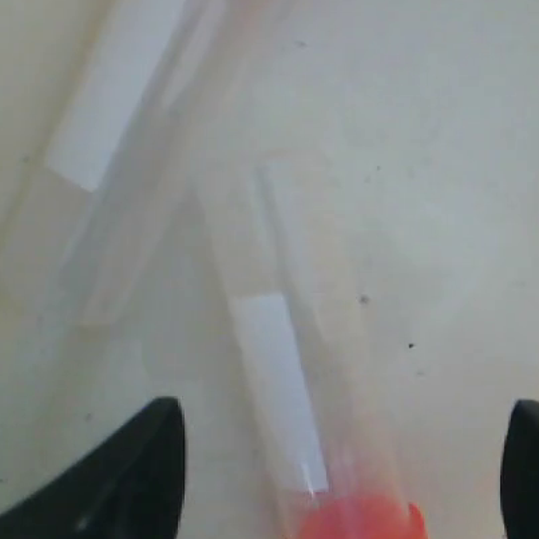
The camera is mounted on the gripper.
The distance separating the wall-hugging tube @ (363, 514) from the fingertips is 1.8 inches.
